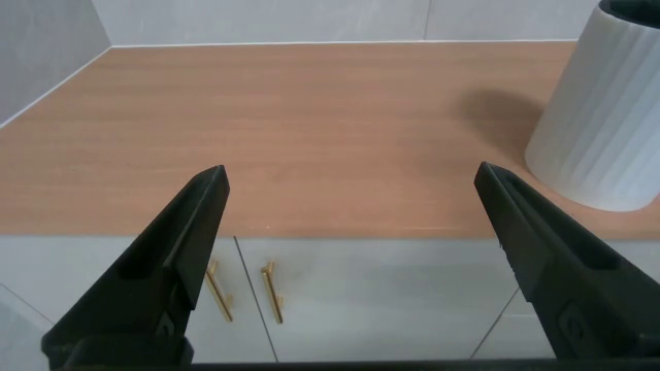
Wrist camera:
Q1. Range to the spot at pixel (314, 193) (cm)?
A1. 43.9 cm

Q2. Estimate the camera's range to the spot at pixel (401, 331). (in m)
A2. 0.640 m

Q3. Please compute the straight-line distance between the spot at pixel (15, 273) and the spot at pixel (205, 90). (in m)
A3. 0.416 m

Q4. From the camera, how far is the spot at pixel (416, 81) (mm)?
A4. 669 mm

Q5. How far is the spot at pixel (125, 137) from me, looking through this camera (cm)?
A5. 53.7 cm

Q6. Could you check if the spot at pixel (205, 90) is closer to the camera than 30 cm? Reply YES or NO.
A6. NO

